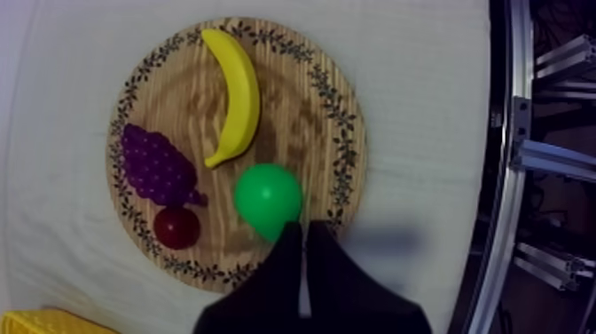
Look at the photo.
Between pixel (x=426, y=103) and pixel (x=105, y=119), the one more in the foreground is pixel (x=426, y=103).
The distance of the small red fruit at (x=177, y=226) from pixel (x=346, y=136) is about 0.211 m.
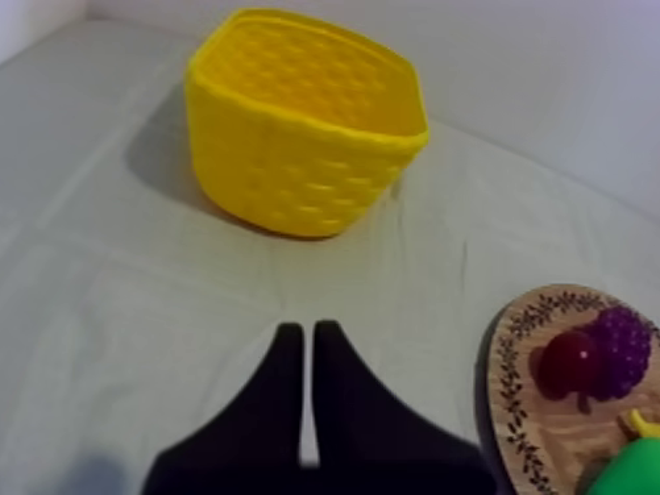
Between pixel (x=506, y=159) and pixel (x=185, y=308), the one more in the foreground is pixel (x=185, y=308).
The distance of pixel (x=189, y=232) from the yellow basket at (x=307, y=144) is about 0.125 m.
